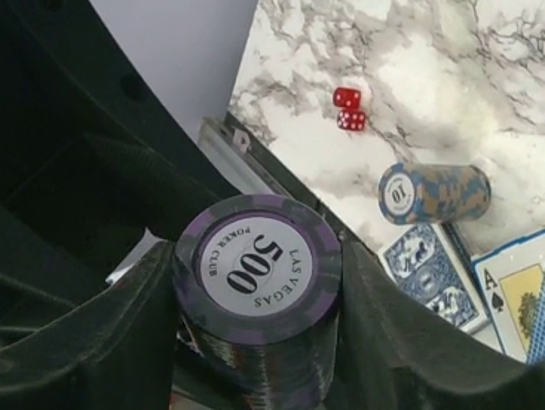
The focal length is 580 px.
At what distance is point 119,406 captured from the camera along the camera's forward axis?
9.4 centimetres

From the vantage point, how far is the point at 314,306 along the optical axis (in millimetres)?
128

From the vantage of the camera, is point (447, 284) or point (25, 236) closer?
point (25, 236)

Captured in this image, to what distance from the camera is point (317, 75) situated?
21.93 inches

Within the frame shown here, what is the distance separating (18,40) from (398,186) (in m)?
0.27

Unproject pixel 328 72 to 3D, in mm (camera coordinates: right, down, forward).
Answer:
(53, -125, 541)

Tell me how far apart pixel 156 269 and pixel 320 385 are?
0.06 m

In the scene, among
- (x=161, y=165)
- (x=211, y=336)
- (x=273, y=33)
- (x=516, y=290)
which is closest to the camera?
(x=211, y=336)

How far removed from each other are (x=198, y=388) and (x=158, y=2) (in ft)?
1.87

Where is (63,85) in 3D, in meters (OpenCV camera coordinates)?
(-0.059, -0.034, 0.163)

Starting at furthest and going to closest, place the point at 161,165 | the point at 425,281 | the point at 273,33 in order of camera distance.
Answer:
the point at 273,33 > the point at 425,281 > the point at 161,165

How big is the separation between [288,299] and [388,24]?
0.40m

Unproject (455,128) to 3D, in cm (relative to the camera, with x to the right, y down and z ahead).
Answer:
(13.2, -5.6, 41.7)

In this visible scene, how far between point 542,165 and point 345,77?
214 millimetres

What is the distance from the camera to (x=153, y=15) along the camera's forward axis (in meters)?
0.65

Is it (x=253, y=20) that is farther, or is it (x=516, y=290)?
(x=253, y=20)

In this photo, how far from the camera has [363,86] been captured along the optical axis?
500 millimetres

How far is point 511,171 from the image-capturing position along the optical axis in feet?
1.24

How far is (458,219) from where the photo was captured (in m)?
0.39

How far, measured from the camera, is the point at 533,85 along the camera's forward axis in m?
0.36

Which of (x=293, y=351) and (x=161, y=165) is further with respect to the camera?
(x=161, y=165)

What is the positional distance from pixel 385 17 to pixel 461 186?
0.585ft

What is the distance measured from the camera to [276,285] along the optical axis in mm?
131
